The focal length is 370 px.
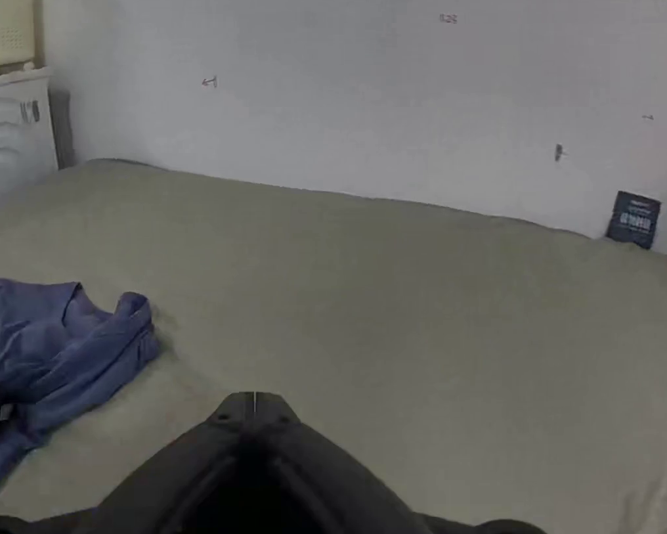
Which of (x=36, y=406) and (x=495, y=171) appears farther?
(x=495, y=171)

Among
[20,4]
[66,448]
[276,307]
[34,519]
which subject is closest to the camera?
[34,519]

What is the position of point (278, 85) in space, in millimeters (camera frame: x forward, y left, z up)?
(908, 133, 482)

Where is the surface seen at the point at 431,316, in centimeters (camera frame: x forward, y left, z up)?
(51.3, -13.8, -6.9)

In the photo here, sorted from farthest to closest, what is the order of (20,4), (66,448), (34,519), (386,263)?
(20,4), (386,263), (66,448), (34,519)

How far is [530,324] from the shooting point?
1.690ft

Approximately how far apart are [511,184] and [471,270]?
1.354 feet

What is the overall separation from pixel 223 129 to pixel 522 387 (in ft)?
3.17

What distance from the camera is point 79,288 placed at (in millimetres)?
449

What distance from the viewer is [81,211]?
26.90 inches

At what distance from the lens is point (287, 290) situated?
532 mm

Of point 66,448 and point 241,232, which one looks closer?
point 66,448

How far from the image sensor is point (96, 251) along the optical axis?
548 mm

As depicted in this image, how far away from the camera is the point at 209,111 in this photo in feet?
3.21

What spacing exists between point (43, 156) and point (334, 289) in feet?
3.67

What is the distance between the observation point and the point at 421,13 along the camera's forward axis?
758 millimetres

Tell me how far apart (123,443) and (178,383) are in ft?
0.29

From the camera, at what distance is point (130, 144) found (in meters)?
1.08

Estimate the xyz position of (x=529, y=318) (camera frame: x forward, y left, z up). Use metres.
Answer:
(0.526, -0.301, -0.082)

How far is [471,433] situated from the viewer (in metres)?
0.34

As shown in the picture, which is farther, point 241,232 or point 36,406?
point 241,232

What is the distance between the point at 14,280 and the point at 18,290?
3.6cm

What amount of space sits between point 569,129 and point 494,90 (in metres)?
0.23
